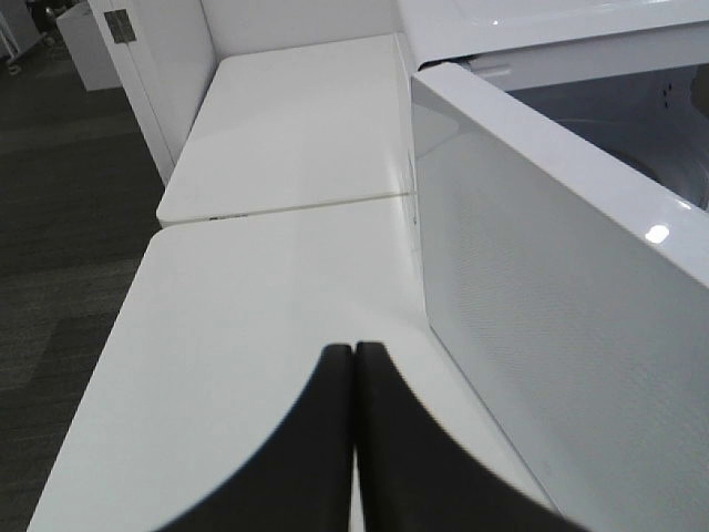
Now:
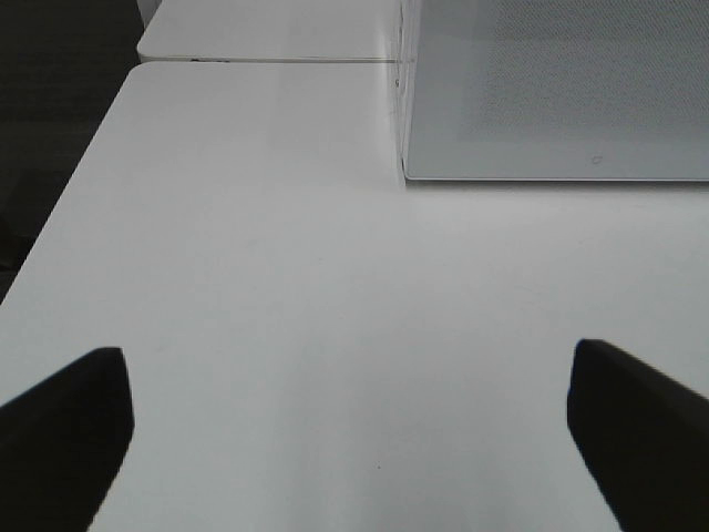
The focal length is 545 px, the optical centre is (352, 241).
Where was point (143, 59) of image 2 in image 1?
[163, 224]
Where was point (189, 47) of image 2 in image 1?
[207, 205]
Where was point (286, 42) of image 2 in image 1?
[300, 187]
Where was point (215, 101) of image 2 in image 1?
[236, 260]
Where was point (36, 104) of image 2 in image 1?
[69, 251]
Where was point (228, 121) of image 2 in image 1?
[251, 281]
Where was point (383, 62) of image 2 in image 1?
[398, 196]
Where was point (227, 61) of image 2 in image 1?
[245, 215]
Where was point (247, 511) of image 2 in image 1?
out of view
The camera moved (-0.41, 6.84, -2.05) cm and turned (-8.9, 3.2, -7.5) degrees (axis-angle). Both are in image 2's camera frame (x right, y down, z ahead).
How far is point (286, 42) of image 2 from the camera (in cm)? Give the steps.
Match in image 1: (300, 187)
Lens distortion: small
Without the rotation = (300, 187) rotated by (8.9, -3.2, 7.5) degrees = (281, 90)
Parallax in y = 90 - 42 = 48 px
Pixels from centre = 90 - 241 = -151 px
Depth = (focal length × move down - pixels from centre × move ahead) / parallax = (545 × 6.84 - (-151) × (-2.05)) / 48 = (3727.8 - 309.55) / 48 = 3418.25 / 48 = 71.2 cm
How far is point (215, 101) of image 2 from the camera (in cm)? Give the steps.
Match in image 1: (236, 260)
Lens distortion: small
Without the rotation = (236, 260) rotated by (8.9, -3.2, 7.5) degrees = (207, 157)
Parallax in y = 157 - 101 = 56 px
Pixels from centre = 157 - 241 = -84 px
Depth = (focal length × move down - pixels from centre × move ahead) / parallax = (545 × 6.84 - (-84) × (-2.05)) / 56 = (3727.8 - 172.2) / 56 = 3555.6 / 56 = 63.5 cm
